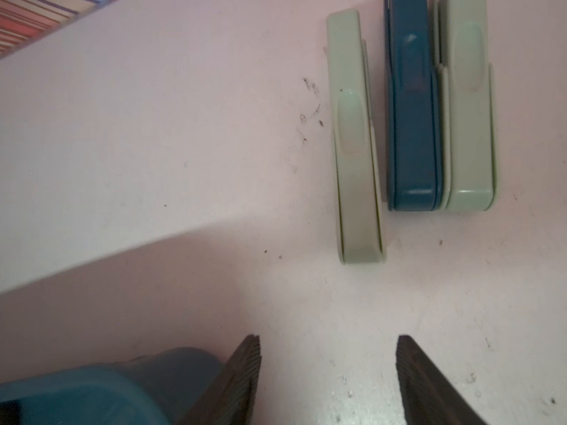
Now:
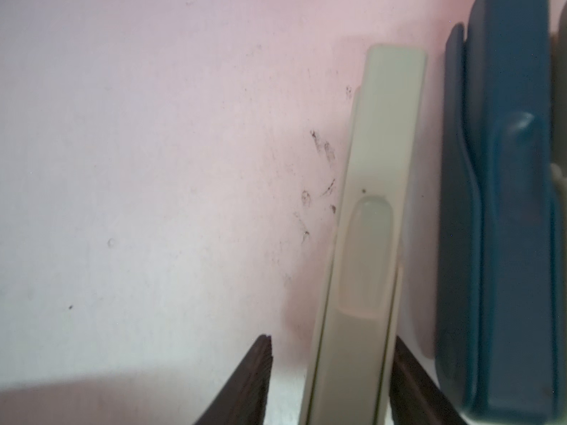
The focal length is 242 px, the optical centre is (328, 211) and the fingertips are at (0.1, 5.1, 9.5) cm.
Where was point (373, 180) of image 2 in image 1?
[345, 83]
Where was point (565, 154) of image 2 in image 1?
[442, 56]
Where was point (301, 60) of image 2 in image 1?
[294, 36]
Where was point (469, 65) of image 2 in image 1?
[390, 20]
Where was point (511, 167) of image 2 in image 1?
[407, 62]
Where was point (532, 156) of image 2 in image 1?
[418, 54]
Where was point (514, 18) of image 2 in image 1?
out of view
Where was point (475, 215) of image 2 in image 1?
[390, 92]
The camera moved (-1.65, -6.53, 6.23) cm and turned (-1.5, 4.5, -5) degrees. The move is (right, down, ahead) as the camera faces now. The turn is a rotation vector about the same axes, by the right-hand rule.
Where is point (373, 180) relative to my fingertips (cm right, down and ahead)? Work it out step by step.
Match in image 1: (345, 83)
Lens distortion: small, but non-square pixels can throw off triangulation
Estimated depth ≈ 7.6 cm
Right of the camera = (x - centre x) * depth / focal length = (373 - 328) * 7.6 / 242 = 1.4 cm
Down from the camera = (y - centre y) * depth / focal length = (180 - 211) * 7.6 / 242 = -1.0 cm
From the fingertips = (right, down, depth) - fingertips = (1.4, -1.0, 7.6) - (0.1, 5.1, 9.5) = (1.3, -6.1, -1.9) cm
If I closed now, would that point be between the fingertips? no
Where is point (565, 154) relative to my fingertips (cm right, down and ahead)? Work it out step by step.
Match in image 1: (442, 56)
Lens distortion: small
With the camera's turn undone = (442, 56) rotated by (1.5, -4.5, 5) degrees = (434, 62)
Shift in x = 434 - 565 = -131 px
Pixels from centre = 434 - 328 = 106 px
Depth = (focal length * move right - pixels from centre * move ahead) / shift = (242 * (-1.65) - 106 * 6.23) / (-131) = (-399.3 - 660.38) / (-131) = -1059.68 / (-131) = 8.1 cm
Right of the camera = (x - centre x) * depth / focal length = (565 - 328) * 8.1 / 242 = 7.9 cm
Down from the camera = (y - centre y) * depth / focal length = (154 - 211) * 8.1 / 242 = -1.9 cm
From the fingertips = (right, down, depth) - fingertips = (7.9, -1.9, 8.1) - (0.1, 5.1, 9.5) = (7.8, -7.0, -1.4) cm
If I closed now, would that point be between the fingertips? no
